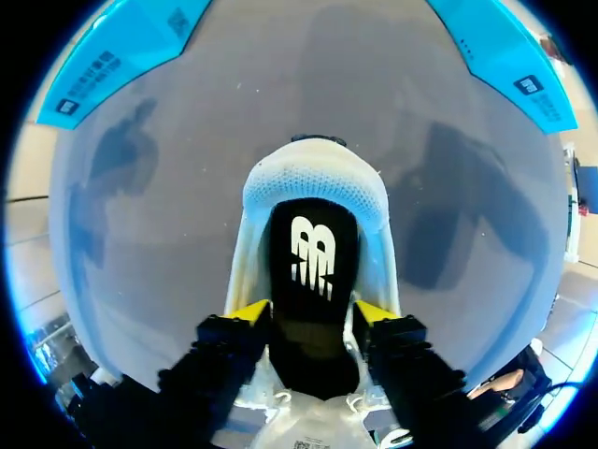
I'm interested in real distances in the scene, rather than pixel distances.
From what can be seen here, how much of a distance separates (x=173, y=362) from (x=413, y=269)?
34.2cm

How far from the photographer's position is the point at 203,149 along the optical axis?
153 millimetres

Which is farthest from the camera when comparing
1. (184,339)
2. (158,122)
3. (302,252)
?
(184,339)

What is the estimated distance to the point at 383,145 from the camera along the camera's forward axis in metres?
0.161

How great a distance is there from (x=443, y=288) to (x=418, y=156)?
14.9 centimetres

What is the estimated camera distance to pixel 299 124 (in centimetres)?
15.5

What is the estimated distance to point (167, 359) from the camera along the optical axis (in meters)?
0.183

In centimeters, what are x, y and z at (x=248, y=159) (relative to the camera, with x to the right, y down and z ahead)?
(-5.6, -6.1, 15.7)

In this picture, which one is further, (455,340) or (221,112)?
(455,340)

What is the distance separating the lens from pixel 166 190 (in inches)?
6.15

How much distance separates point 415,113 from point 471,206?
0.401 ft

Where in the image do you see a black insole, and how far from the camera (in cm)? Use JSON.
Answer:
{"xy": [313, 271], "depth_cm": 12.5}

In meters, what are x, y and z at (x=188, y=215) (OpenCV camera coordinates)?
(-0.118, -0.014, 0.161)

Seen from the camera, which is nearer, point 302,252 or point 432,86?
point 302,252

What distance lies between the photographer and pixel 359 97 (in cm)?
15.3

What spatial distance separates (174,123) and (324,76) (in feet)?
0.531

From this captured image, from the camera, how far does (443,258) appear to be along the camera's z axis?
17.8cm

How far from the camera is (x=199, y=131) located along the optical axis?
0.494 ft
